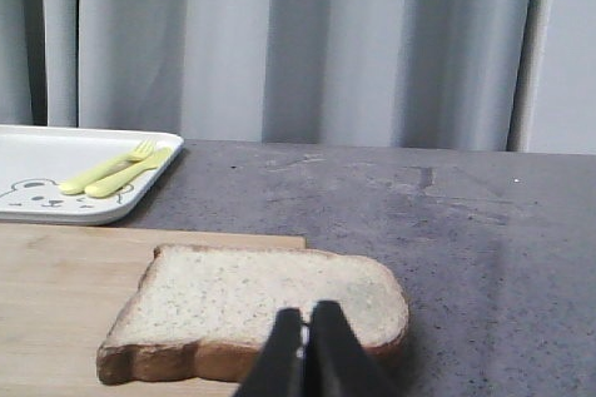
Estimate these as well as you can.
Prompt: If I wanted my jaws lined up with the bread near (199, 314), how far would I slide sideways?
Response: I'd say 5.3 centimetres left.

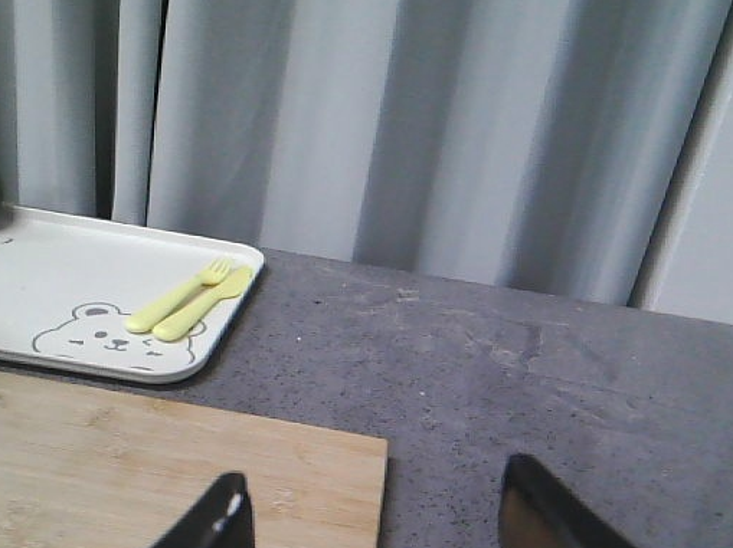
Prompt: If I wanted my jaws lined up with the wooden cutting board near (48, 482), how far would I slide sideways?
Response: I'd say 17.1 centimetres left.

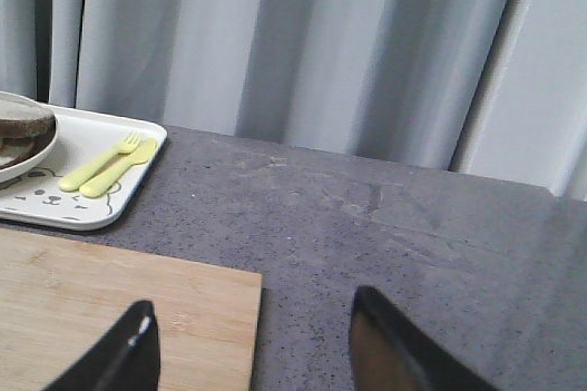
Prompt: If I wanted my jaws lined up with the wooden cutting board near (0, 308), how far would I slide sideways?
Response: I'd say 17.0 centimetres left.

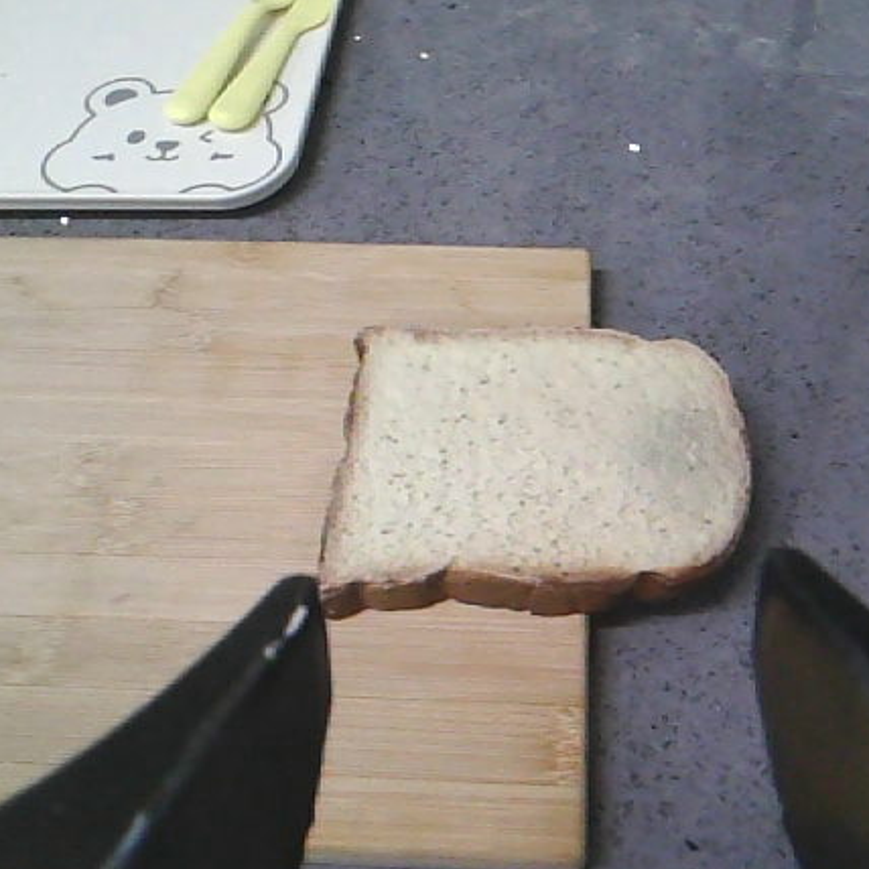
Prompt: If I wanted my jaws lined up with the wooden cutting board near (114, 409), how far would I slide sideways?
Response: I'd say 15.9 centimetres left.

